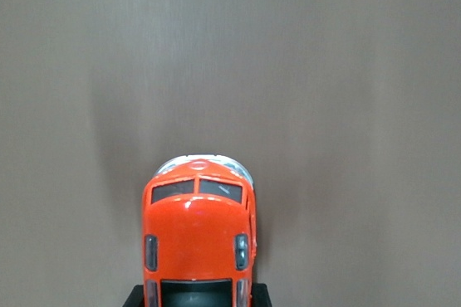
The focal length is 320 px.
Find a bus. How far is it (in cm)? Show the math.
Location: (198, 197)
Opposite edges: (143, 264), (252, 264)
Span in pixels = 252 − 143 = 109 px
Physical span ≈ 4.2 cm
Distance from the camera = focal length × physical span / span in pixels = 320 × 4.2 / 109 = 12.3 cm
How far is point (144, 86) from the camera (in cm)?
15.7
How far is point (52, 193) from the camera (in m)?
0.16
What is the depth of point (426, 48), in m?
0.16
